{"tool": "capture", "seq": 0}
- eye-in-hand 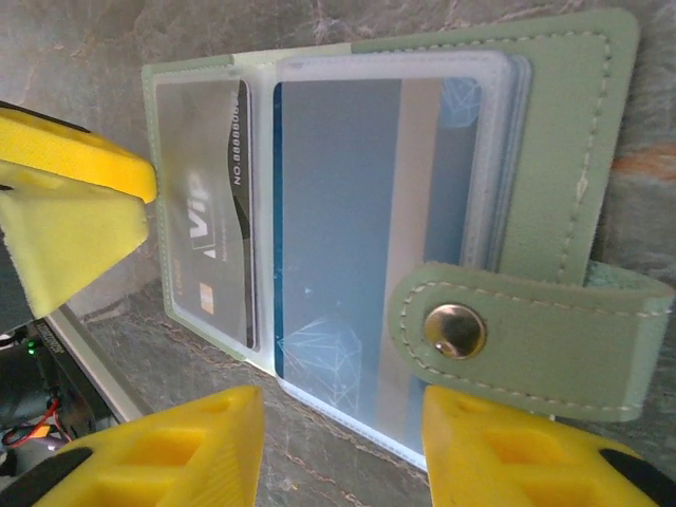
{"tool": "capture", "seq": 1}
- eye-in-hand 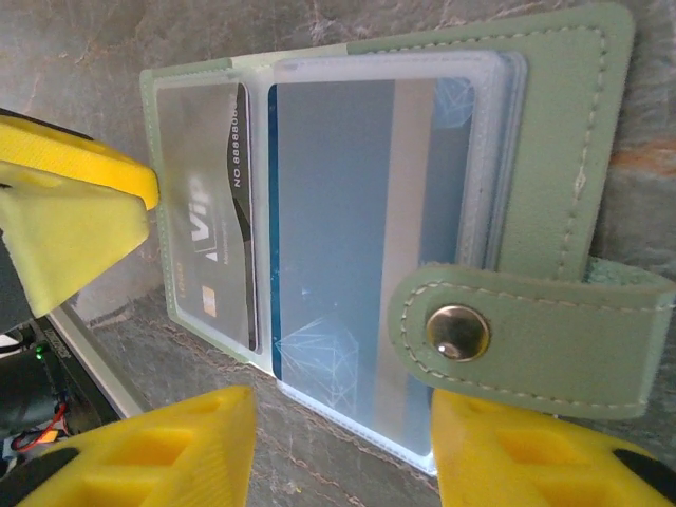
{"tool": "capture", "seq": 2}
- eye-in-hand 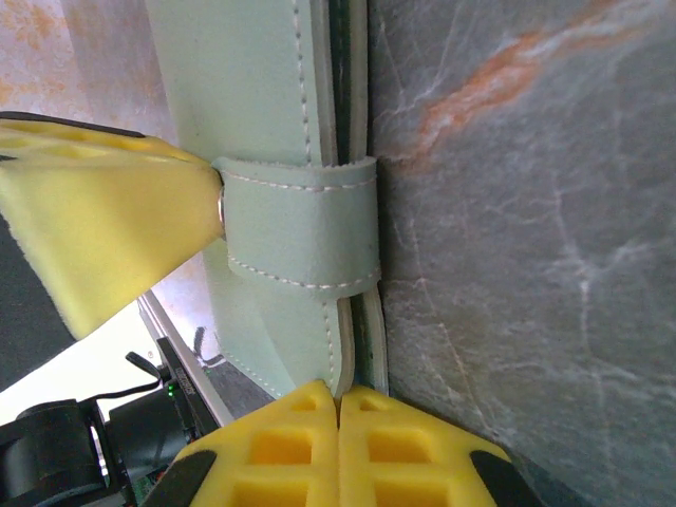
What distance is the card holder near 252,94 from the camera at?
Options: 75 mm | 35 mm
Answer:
75 mm
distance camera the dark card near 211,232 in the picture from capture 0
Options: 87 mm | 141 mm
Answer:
141 mm
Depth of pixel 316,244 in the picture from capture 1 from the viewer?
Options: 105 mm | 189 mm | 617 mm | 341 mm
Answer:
105 mm
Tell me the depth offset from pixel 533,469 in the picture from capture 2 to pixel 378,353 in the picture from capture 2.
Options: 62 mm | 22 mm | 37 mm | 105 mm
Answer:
22 mm
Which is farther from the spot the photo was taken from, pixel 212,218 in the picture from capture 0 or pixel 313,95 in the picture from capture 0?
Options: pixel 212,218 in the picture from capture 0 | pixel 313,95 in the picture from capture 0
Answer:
pixel 212,218 in the picture from capture 0
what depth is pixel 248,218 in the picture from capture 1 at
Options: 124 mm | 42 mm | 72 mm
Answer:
124 mm
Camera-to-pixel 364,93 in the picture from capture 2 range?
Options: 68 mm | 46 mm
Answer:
68 mm
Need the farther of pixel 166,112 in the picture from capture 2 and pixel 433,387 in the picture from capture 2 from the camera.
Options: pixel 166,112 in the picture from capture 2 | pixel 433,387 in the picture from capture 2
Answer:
pixel 166,112 in the picture from capture 2
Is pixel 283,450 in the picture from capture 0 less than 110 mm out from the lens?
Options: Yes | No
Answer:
No
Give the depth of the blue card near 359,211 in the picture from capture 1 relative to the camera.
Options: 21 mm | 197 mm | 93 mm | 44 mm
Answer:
93 mm
